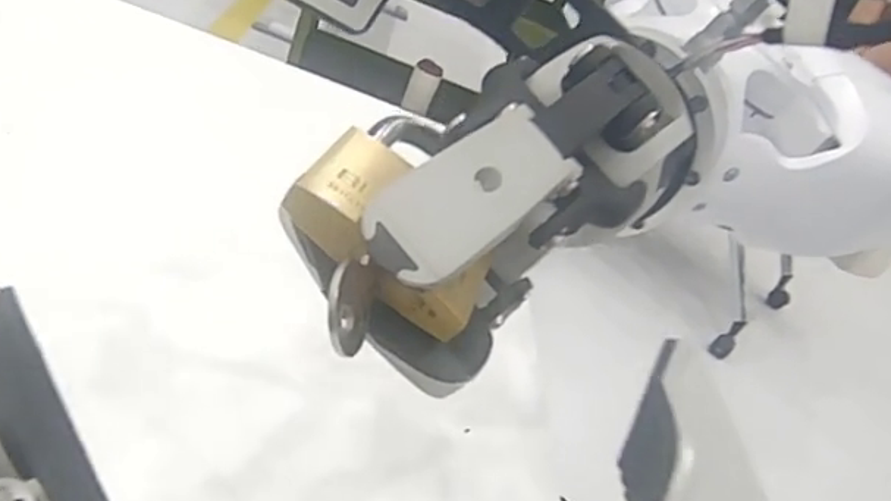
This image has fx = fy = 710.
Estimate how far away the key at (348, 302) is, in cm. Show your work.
True size ≈ 2.0 cm
Endpoints: (345, 356), (352, 261)
Apparent size = √((352 - 345)² + (356 - 261)²) = 95 px
Distance = focal length · true size / apparent size = 710 · 2.0 / 95 = 14.9 cm
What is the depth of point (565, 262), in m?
1.897
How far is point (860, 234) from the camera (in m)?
0.351
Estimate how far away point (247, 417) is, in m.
0.340
